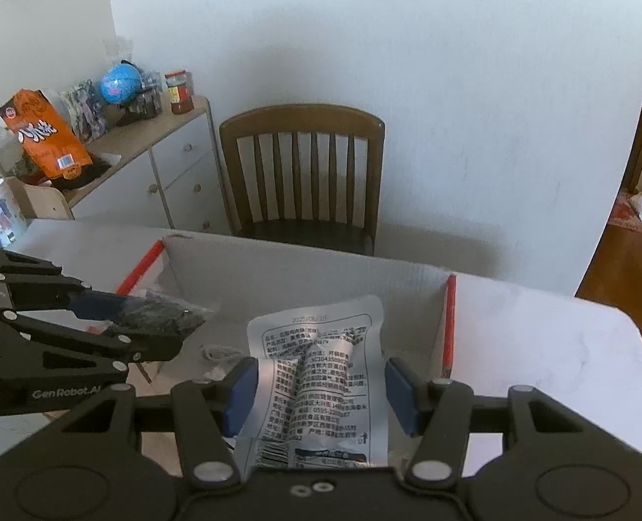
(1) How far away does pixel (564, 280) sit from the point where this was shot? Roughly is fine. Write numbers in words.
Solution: one hundred ten centimetres
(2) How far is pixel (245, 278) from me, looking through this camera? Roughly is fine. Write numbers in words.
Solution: thirty-five centimetres
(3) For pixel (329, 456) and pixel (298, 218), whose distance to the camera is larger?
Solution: pixel (298, 218)
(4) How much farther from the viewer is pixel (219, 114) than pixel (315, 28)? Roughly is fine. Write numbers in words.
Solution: twenty-four centimetres
